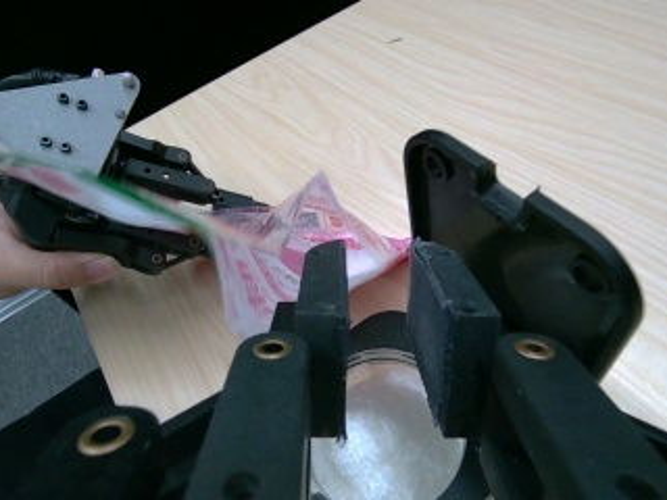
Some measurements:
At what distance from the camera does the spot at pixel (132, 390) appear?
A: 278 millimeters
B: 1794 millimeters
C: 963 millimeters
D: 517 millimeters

A

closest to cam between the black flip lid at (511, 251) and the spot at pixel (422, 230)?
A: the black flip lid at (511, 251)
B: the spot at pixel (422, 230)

A

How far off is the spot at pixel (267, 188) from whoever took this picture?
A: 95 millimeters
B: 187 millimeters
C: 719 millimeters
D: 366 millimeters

D

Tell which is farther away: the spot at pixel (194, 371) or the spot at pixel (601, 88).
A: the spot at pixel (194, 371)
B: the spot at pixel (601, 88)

B

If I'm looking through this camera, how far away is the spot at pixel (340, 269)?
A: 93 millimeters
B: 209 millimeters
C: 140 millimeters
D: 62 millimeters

A

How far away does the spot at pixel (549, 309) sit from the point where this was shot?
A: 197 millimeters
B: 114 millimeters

B

